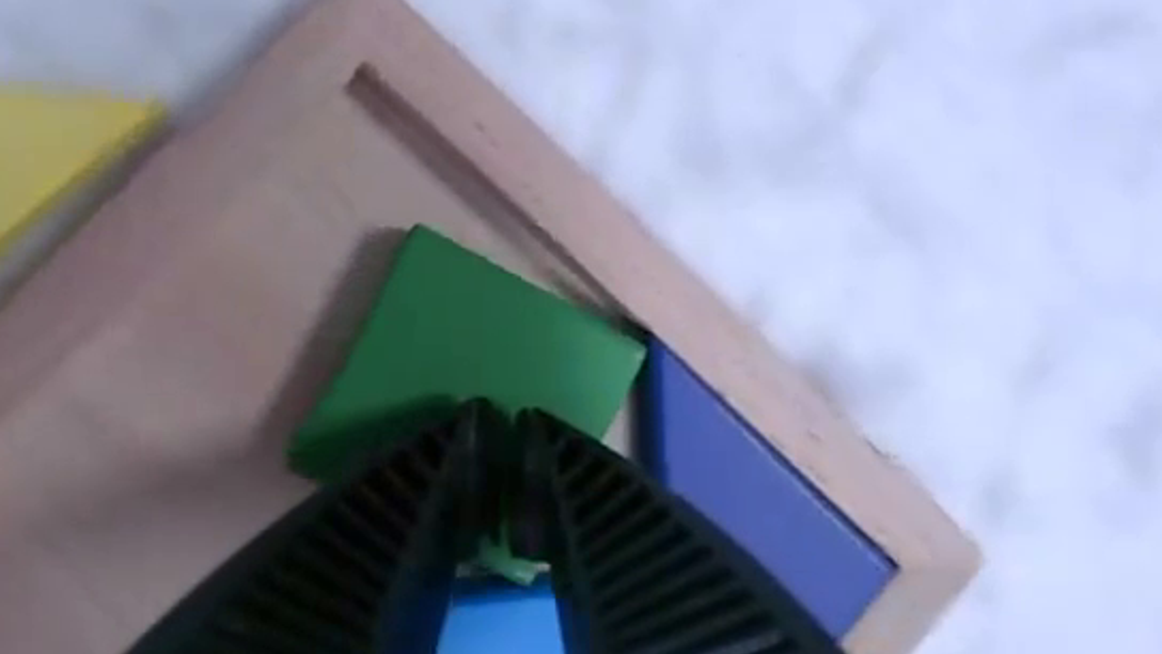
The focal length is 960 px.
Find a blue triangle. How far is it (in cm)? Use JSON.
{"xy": [708, 456], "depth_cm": 12.8}
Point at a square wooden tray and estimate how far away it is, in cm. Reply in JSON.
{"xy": [86, 456], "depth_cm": 12.3}
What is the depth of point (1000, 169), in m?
0.144
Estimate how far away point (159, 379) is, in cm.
12.4
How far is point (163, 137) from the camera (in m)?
0.125
